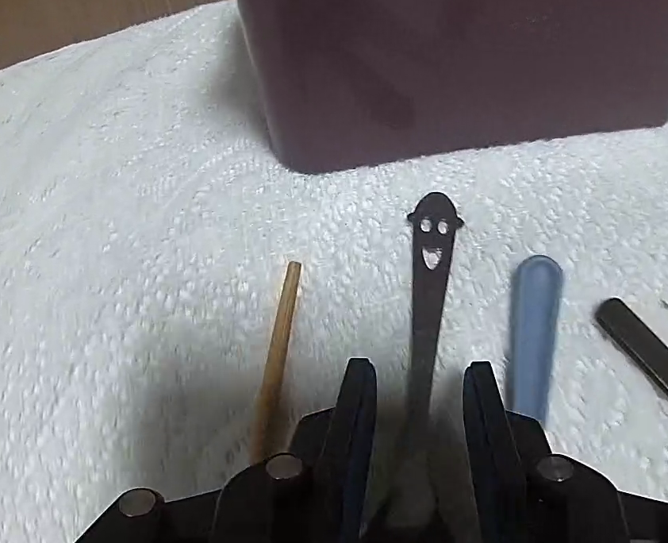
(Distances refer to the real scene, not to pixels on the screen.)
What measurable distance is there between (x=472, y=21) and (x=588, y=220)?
8.0cm

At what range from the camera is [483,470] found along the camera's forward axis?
8.4 centimetres

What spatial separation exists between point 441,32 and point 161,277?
11.6 cm

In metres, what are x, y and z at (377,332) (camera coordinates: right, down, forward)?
(0.012, 0.018, 0.140)

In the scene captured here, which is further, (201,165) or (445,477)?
(201,165)

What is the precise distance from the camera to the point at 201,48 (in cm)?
22.2

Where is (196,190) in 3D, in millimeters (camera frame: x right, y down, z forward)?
(-51, -29, 174)

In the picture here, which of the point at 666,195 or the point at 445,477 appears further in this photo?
the point at 666,195

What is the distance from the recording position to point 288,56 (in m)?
0.13

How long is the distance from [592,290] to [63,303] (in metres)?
0.18

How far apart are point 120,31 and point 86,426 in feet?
0.72

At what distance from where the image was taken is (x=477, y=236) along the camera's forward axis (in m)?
0.15

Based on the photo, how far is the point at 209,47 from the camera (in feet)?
0.73

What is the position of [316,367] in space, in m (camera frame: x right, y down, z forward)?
(-0.005, 0.027, 0.136)

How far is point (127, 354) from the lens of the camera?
0.14m

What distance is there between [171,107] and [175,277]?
88 mm

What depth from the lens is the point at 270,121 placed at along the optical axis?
16.0 cm

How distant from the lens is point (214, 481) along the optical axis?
0.399ft

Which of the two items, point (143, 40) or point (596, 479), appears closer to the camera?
point (596, 479)

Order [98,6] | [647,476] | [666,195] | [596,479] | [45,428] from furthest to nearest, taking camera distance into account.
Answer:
[98,6] > [666,195] > [45,428] > [647,476] > [596,479]

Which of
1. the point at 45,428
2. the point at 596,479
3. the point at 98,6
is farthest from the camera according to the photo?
the point at 98,6

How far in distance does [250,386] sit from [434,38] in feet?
0.37

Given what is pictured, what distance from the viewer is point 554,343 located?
132 millimetres
